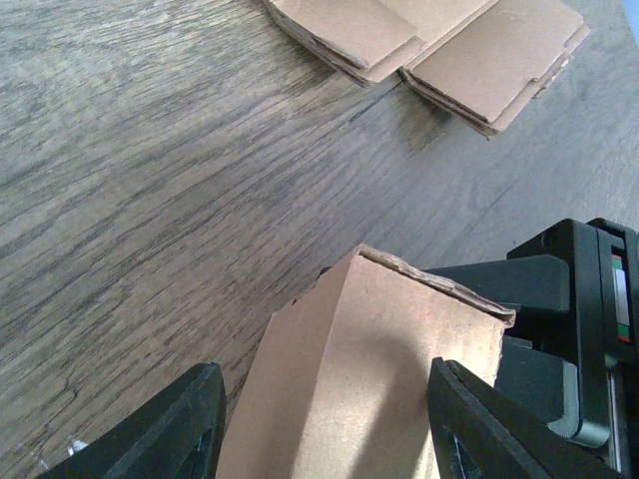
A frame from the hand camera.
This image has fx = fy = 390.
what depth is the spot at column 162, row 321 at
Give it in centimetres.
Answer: 15.6 centimetres
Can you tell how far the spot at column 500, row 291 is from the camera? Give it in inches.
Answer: 4.8 inches
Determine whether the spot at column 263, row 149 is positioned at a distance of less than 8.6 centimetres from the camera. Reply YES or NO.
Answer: NO
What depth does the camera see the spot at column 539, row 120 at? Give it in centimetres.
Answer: 31.8 centimetres
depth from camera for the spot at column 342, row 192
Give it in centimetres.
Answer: 20.9 centimetres
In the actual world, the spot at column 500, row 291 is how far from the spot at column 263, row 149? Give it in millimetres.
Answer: 123 millimetres
